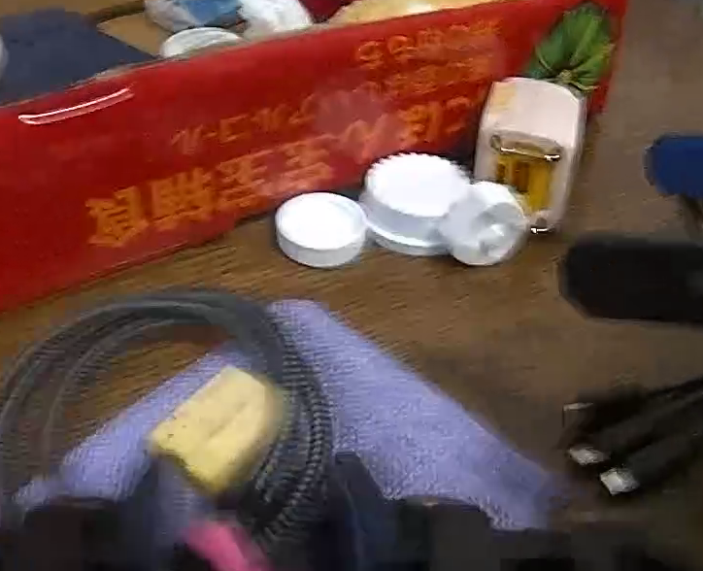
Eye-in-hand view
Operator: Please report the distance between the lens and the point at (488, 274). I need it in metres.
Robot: 0.236 metres.
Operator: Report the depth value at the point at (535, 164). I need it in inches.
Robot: 9.2 inches.
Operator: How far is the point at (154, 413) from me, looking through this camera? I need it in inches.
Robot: 7.1 inches.
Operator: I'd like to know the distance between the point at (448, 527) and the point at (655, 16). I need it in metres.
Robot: 0.448 metres.
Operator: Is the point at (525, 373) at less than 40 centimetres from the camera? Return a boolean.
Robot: True
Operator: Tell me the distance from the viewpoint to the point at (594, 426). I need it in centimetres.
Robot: 19.0 centimetres.
